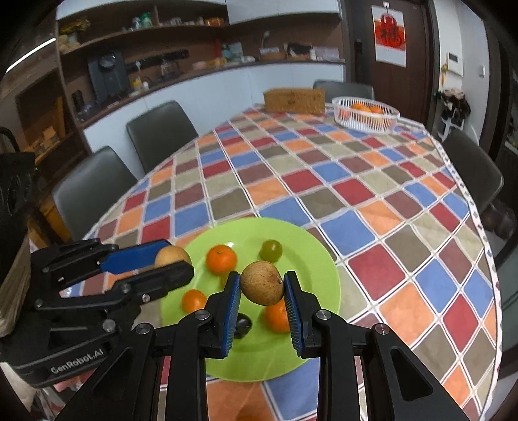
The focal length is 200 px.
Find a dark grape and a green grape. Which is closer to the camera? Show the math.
Dark grape: at (242, 325), depth ≈ 18.5 cm
Green grape: at (271, 250), depth ≈ 24.8 cm
Comparison: 18.5 < 24.8
Answer: dark grape
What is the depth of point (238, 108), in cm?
154.4
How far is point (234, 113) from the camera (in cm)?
152.1
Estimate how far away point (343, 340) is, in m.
0.060
